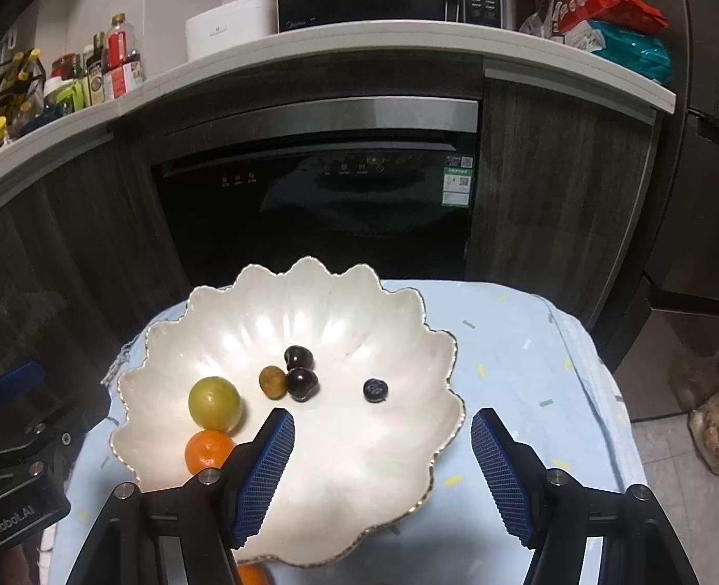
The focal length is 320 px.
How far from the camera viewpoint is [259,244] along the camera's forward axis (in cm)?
57.4

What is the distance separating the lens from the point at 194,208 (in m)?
0.539

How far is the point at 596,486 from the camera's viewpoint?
16.3 centimetres

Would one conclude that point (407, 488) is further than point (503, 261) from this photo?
No

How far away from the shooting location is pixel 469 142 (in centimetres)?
41.0

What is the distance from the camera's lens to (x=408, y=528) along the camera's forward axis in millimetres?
174

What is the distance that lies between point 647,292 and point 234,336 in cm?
65.3

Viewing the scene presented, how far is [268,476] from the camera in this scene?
8.4 centimetres

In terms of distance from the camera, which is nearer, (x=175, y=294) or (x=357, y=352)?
(x=357, y=352)

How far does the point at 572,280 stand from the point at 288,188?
0.545m

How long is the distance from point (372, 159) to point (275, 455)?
17.52 inches

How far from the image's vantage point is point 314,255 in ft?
1.893

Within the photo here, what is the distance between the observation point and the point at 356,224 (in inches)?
20.77

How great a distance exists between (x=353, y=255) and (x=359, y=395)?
339mm

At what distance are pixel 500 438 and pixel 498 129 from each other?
44.8cm

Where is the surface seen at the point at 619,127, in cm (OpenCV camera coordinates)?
(39.8, -28.1, 32.3)

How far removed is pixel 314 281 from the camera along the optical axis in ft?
1.068

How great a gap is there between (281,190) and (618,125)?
56.9 centimetres

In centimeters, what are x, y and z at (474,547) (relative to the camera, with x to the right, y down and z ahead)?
(7.6, 17.2, 15.4)

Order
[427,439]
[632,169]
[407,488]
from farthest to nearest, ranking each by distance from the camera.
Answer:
[632,169] > [427,439] > [407,488]

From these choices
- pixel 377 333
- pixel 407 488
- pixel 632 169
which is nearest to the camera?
pixel 407 488

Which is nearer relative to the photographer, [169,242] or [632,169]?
[632,169]

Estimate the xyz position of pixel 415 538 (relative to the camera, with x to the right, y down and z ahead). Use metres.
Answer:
(0.035, 0.167, 0.167)
